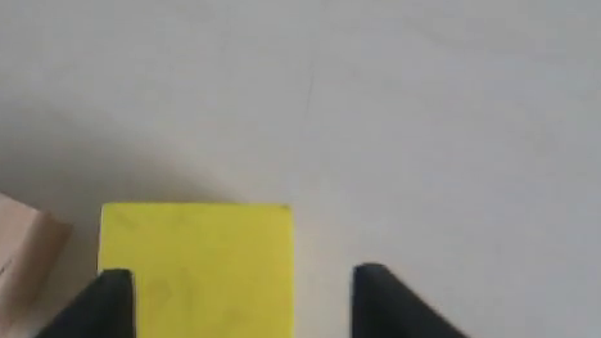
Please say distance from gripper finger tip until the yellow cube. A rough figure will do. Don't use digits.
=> seven centimetres
